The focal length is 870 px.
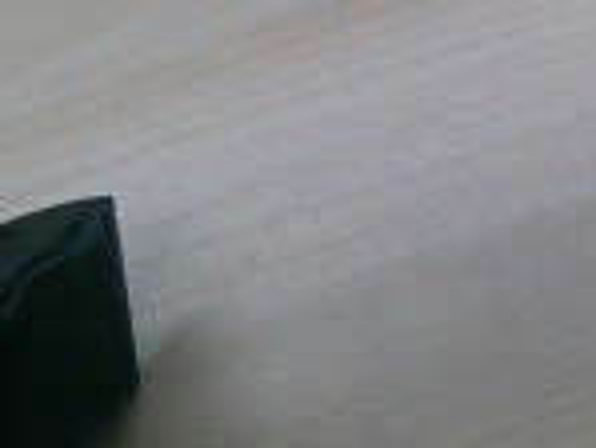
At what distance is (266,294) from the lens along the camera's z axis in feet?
0.345

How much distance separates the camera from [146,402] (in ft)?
0.336

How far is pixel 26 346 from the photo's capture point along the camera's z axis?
7.5 centimetres

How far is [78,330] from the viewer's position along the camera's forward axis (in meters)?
0.081

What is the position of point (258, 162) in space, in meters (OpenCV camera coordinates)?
(-0.005, -0.008, 0.112)

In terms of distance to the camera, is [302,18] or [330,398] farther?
[302,18]

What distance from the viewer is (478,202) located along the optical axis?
0.105 meters

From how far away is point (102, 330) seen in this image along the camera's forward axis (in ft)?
0.277

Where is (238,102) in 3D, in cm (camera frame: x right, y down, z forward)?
(-0.7, -1.6, 11.7)

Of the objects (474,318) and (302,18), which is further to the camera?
(302,18)

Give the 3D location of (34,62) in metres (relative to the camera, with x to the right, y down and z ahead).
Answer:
(-0.035, -0.022, 0.125)

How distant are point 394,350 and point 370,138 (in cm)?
2.8

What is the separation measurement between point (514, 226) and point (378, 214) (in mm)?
17

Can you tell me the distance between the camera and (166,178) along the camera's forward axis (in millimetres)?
114

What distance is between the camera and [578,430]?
0.300 feet

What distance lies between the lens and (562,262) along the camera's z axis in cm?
9.9

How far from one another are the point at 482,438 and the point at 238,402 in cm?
2.7

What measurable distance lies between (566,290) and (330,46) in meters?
0.046
